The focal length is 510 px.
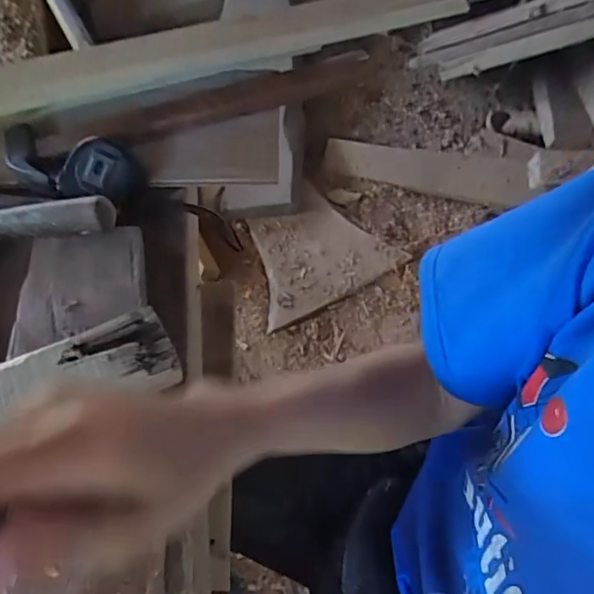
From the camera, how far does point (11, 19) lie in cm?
154.7

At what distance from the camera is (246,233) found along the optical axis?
1.337m

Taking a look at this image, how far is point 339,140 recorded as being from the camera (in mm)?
1449

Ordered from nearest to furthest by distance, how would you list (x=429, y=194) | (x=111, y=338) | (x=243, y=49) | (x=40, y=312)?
(x=111, y=338)
(x=40, y=312)
(x=243, y=49)
(x=429, y=194)

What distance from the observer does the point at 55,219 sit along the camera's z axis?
39.4cm

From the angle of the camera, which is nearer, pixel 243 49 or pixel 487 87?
pixel 243 49

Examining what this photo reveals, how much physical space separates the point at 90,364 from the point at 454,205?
48.44 inches

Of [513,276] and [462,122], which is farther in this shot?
[462,122]

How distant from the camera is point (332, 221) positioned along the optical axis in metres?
1.336

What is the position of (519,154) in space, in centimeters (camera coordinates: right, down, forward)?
(58.0, -37.2, 139.7)

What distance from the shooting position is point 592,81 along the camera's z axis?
141.9 centimetres

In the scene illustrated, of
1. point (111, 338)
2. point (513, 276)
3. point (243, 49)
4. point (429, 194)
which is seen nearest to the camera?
point (513, 276)

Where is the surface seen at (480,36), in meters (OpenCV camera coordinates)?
(0.490, -0.700, 1.432)

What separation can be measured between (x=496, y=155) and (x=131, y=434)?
1.442m

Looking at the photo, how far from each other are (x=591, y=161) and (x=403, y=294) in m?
0.474

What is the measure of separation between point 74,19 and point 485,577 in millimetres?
1865

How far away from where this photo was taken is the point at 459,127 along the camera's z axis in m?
1.516

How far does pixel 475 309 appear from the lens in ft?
0.961

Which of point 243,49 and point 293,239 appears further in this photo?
point 293,239

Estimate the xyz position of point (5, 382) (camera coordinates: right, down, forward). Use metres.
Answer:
(-0.186, 0.055, 0.312)

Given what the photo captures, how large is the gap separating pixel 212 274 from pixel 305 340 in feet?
0.949

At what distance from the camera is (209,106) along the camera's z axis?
496 millimetres

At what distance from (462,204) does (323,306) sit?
471mm
